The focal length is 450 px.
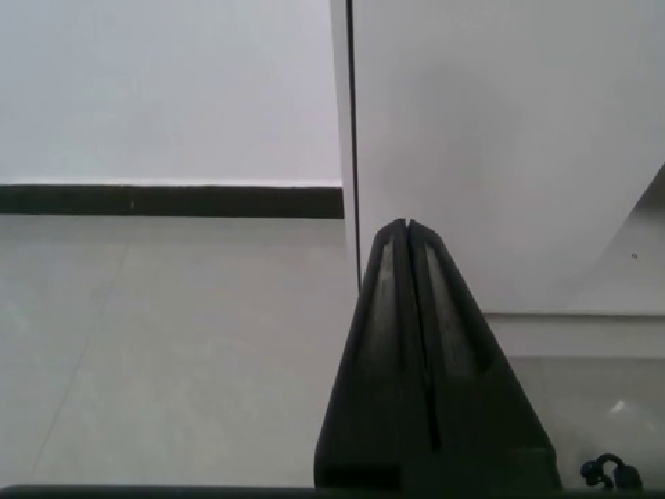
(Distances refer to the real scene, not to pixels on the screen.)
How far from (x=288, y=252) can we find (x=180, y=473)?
31.5 centimetres

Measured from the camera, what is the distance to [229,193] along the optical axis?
2.242 feet

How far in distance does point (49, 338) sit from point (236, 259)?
266 millimetres

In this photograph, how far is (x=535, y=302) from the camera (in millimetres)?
461

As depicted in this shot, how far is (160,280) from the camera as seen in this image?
675mm

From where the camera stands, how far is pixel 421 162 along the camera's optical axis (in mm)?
321

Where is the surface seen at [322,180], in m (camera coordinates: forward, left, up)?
(0.658, 0.014, 0.098)

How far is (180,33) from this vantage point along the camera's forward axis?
1.694 ft

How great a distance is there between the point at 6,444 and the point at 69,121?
0.41 metres

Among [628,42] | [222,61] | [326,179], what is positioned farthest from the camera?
[326,179]

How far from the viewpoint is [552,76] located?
262mm

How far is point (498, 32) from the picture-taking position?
245 mm

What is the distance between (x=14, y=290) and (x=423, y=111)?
667 mm

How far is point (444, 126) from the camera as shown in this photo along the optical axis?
0.29 m

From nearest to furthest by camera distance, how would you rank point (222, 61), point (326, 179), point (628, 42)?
point (628, 42), point (222, 61), point (326, 179)

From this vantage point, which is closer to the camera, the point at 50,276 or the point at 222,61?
the point at 222,61

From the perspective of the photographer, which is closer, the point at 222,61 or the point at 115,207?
the point at 222,61

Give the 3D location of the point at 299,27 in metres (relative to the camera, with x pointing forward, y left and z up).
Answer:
(0.495, 0.034, 0.240)

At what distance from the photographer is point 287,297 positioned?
2.118ft

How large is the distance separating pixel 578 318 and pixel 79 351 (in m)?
0.66

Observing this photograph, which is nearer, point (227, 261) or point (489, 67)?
point (489, 67)

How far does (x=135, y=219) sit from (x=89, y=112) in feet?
0.60

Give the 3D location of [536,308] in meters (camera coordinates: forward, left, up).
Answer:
(0.472, -0.221, -0.064)
